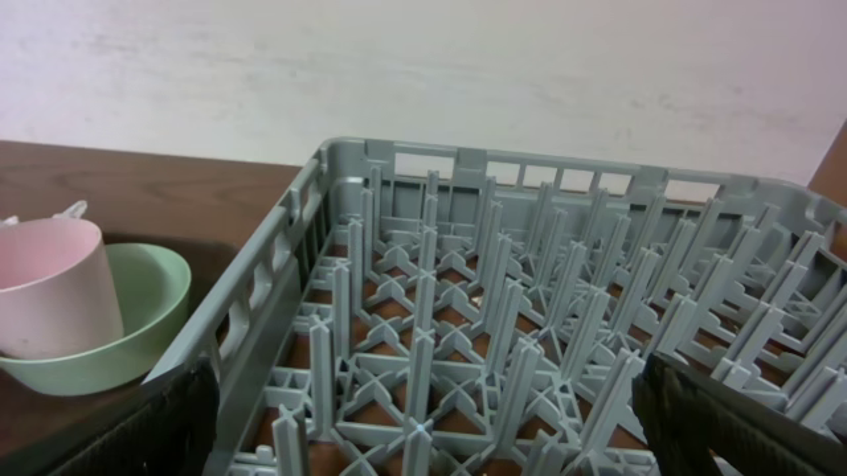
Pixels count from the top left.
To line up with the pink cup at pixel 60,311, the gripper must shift left.
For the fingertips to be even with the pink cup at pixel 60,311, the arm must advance 12.6 cm.
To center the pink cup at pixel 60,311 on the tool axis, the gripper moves 20.2 cm to the left and 6.6 cm down.
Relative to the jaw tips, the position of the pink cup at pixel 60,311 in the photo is higher.
